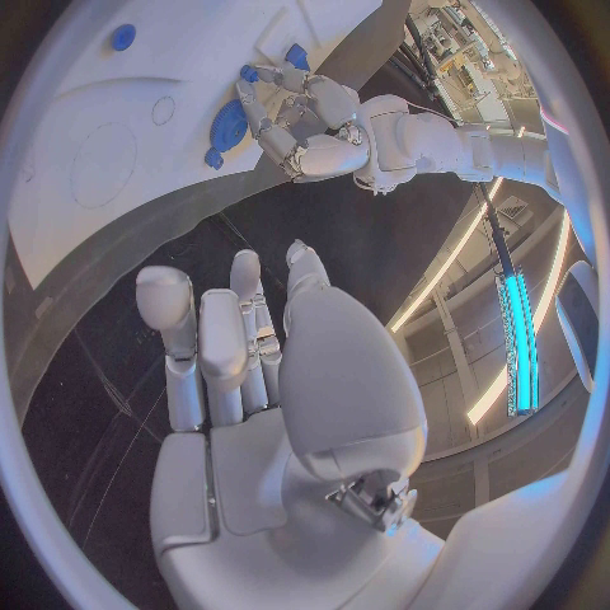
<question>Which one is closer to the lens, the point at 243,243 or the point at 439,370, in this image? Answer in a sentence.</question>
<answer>When the point at 243,243 and the point at 439,370 are compared by distance to the camera, the closer is the point at 243,243.</answer>
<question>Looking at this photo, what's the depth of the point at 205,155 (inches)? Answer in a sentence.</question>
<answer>Along the camera's viewing axis, the point at 205,155 is 7.1 inches out.</answer>
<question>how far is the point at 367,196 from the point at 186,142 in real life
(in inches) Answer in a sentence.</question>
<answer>The real-world distance between the point at 186,142 and the point at 367,196 is approximately 32.0 inches.</answer>
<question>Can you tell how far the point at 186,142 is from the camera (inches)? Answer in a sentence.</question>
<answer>The camera is separated from the point at 186,142 by 5.3 inches.</answer>
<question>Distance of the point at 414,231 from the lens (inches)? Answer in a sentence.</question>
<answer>The camera is separated from the point at 414,231 by 30.8 inches.</answer>
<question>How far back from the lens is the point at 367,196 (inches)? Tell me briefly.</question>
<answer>The point at 367,196 is at a depth of 29.2 inches.</answer>
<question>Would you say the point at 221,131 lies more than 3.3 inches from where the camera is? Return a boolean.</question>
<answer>true</answer>
